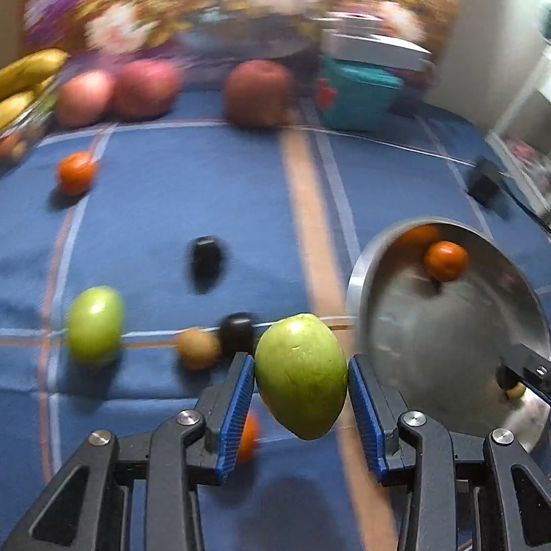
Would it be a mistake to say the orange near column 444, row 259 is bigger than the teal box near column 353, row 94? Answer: Yes.
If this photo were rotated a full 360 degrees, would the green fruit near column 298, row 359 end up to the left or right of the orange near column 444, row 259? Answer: Left.
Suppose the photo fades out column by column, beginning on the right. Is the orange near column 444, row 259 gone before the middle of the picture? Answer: Yes.
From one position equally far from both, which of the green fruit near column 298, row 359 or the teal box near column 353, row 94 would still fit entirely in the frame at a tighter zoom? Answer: The green fruit.
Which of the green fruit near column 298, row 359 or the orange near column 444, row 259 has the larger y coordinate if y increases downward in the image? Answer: The green fruit.
